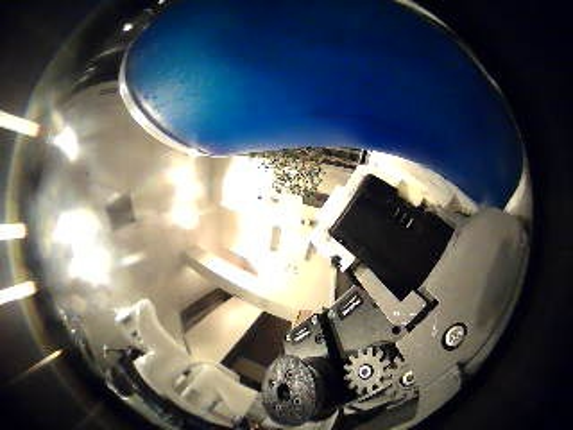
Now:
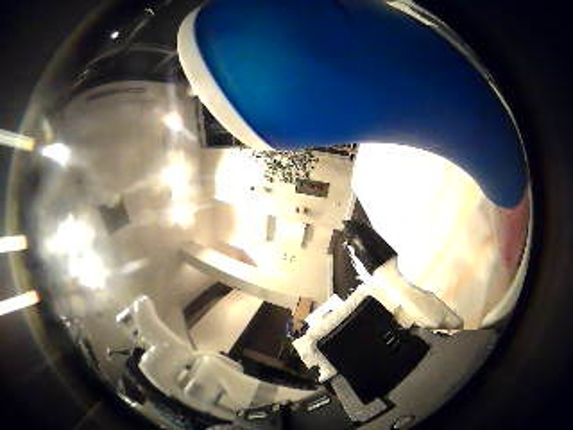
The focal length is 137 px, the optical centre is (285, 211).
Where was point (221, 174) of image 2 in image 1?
[228, 181]
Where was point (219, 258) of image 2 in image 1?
[221, 265]
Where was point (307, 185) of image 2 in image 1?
[314, 197]
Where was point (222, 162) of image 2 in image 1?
[231, 169]
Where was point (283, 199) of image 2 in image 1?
[290, 211]
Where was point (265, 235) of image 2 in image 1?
[269, 245]
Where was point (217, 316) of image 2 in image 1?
[214, 323]
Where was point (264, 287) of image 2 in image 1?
[264, 297]
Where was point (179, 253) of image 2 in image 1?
[182, 256]
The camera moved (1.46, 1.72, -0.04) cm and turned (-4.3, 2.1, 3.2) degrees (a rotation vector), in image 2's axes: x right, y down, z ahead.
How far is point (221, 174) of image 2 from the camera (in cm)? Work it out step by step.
Match in image 1: (228, 181)
Lens distortion: too large to triangulate
Depth ≈ 306.7 cm
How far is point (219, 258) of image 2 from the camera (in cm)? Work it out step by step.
Match in image 1: (221, 265)
Lens distortion: too large to triangulate
Depth ≈ 294.5 cm
